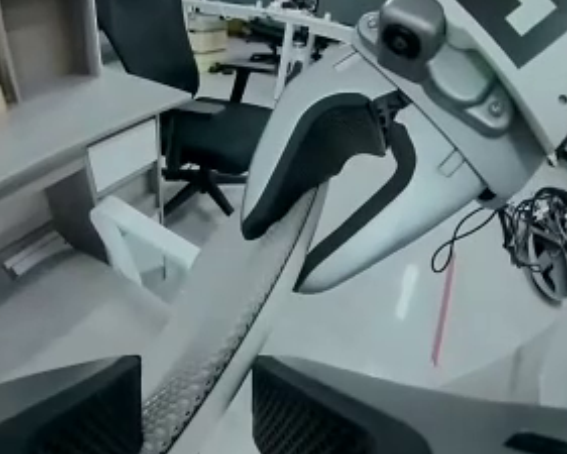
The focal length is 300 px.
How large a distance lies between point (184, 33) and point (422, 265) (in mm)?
1549

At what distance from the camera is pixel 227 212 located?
1.307 m

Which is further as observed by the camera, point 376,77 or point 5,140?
point 5,140

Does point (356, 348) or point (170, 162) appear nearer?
point (170, 162)

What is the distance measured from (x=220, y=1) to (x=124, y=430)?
3.167 meters

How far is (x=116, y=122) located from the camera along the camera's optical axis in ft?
1.770

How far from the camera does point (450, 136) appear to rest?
4.84 inches

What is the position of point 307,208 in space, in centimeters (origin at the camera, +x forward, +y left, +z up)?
(16.9, -1.3, 1.0)

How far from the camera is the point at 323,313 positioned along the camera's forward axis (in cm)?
117.7

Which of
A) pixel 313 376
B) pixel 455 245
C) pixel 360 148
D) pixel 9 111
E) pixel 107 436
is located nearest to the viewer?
pixel 107 436

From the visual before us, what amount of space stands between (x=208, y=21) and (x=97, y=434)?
11.396 ft

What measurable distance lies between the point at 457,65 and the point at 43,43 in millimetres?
969

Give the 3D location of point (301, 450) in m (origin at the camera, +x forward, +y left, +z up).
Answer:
(0.080, -0.008, -0.065)

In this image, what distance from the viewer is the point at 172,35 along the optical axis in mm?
1079

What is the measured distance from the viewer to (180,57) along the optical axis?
1.146 metres

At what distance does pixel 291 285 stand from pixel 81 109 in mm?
671

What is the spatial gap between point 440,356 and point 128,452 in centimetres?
135.1

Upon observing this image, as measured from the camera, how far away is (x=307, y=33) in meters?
2.728

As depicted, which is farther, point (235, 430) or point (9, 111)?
point (235, 430)

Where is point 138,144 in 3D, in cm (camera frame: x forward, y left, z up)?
(64.3, 33.8, 19.8)

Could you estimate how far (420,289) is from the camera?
137.9cm

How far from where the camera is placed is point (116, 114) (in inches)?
22.18

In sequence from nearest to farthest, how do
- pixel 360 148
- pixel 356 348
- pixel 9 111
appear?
pixel 360 148, pixel 9 111, pixel 356 348
